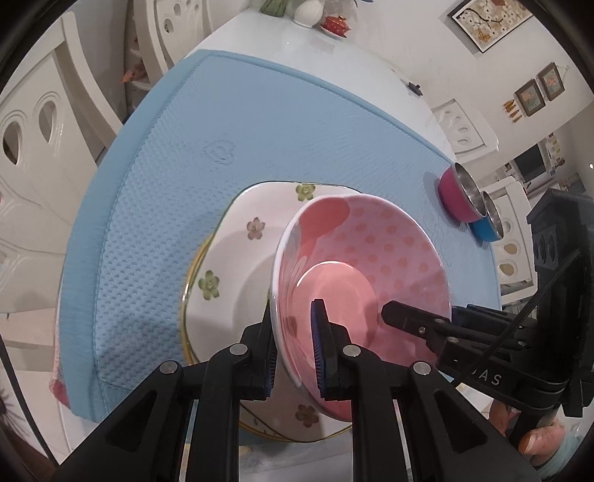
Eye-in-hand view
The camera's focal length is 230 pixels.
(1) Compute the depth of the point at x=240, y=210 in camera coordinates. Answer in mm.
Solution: 143 millimeters.
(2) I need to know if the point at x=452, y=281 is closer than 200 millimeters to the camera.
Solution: Nope.
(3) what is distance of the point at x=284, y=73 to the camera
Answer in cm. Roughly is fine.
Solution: 30 centimeters.
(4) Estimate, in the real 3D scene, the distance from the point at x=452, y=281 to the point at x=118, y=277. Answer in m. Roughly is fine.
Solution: 0.41 meters.
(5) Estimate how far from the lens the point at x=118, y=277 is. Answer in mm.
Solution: 129 millimeters.
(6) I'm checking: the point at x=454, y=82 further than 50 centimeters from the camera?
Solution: Yep.
